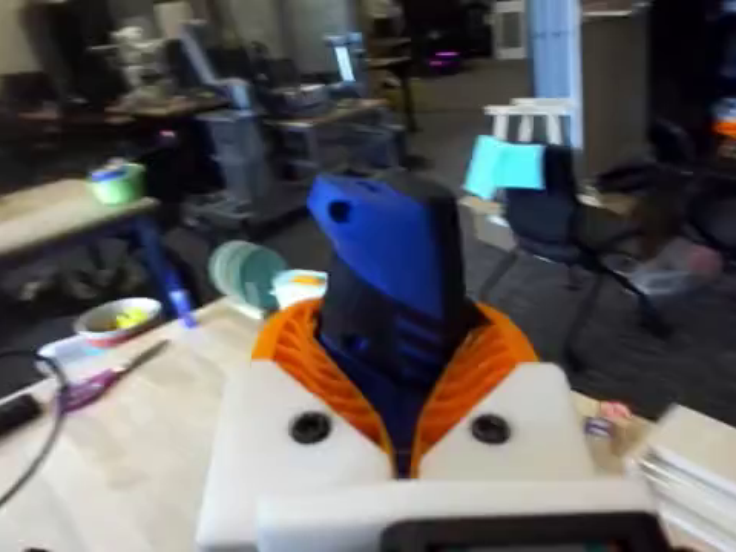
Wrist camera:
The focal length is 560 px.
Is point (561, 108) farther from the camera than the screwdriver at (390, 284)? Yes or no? yes
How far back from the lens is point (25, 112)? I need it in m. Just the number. 4.56
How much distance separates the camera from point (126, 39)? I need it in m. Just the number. 4.34
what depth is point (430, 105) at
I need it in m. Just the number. 5.64
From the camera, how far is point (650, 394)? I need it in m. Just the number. 1.99
